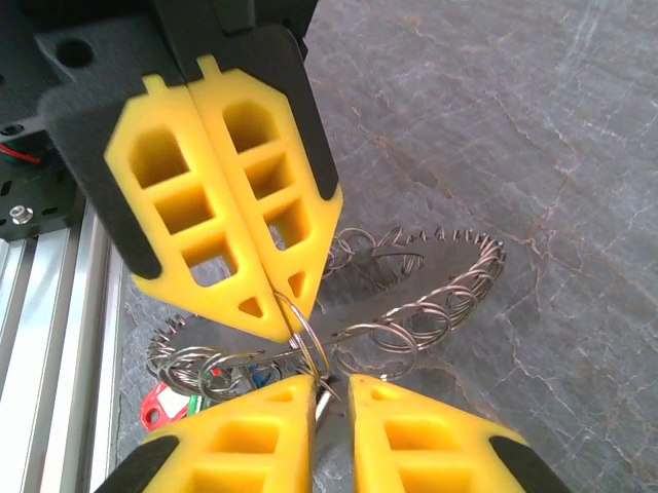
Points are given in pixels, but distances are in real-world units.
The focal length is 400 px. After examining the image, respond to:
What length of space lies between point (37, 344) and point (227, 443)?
0.22 meters

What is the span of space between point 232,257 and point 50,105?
0.04 metres

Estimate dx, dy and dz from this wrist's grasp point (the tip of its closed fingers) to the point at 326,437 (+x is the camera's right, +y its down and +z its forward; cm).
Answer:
(-0.3, 5.5, 9.2)

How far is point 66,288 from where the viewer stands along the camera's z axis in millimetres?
250

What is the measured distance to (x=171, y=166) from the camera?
9.0 centimetres

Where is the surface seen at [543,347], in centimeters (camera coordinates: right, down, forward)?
(10.5, 5.2, 20.0)

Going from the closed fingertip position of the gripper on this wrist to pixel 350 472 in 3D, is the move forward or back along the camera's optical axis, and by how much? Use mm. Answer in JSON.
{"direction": "forward", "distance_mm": 83}

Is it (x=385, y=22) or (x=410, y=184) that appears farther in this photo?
(x=385, y=22)

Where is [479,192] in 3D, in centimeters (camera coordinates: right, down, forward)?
(9.5, -3.3, 26.1)

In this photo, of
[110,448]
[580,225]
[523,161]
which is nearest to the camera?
[110,448]

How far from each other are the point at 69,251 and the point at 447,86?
308 millimetres

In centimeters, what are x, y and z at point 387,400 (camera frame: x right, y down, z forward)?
(1.0, 3.0, 7.7)

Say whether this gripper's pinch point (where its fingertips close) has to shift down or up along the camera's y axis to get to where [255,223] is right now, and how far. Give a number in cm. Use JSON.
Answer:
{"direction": "up", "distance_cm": 4.0}

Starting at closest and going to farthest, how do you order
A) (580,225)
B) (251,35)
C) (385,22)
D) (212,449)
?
(212,449) → (251,35) → (580,225) → (385,22)

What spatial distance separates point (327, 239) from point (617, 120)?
0.960 ft

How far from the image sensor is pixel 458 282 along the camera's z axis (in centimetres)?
12.2

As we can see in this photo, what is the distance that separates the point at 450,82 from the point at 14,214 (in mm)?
338

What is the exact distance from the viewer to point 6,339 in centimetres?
23.3

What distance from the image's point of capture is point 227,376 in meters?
0.12

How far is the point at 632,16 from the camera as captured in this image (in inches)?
14.16

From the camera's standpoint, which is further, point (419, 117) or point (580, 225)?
point (419, 117)

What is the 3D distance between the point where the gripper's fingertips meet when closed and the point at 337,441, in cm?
10.7

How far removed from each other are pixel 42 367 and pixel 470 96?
342mm

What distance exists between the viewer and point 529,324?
207 millimetres

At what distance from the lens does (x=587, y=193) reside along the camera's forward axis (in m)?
0.25

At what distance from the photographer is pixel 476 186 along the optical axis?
0.26 meters

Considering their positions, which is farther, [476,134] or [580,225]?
[476,134]
